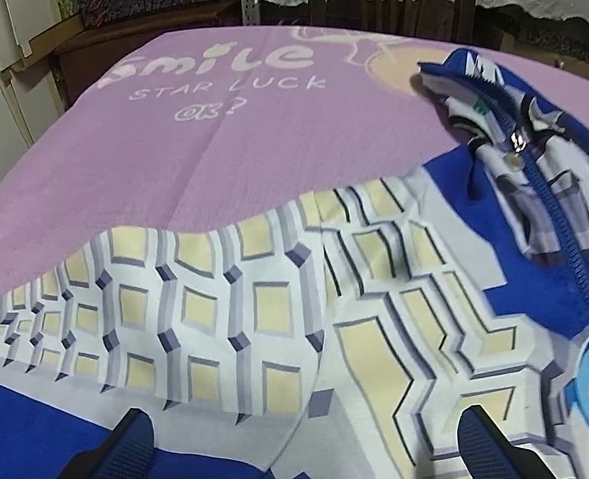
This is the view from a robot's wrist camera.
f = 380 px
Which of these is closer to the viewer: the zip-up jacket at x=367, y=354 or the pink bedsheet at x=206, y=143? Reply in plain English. Comparing the zip-up jacket at x=367, y=354 with the pink bedsheet at x=206, y=143, the nearer to the camera is the zip-up jacket.
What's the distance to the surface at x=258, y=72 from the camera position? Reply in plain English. Measured from the camera, the surface at x=258, y=72 is 35.5 cm away.
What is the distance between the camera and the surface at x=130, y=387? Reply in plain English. The z-distance from the camera to the surface at x=130, y=387 is 13.8 cm.
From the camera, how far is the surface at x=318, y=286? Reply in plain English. In camera coordinates, the surface at x=318, y=286 has a depth of 16.3 cm.
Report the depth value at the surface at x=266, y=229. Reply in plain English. The range from the camera to the surface at x=266, y=229 is 18.7 cm.
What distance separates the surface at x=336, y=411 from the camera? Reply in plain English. The z-distance from the camera to the surface at x=336, y=411 is 12.8 cm.
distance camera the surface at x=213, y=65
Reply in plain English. The surface at x=213, y=65 appears at a camera distance of 37.5 cm.
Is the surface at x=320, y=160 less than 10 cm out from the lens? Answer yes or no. No
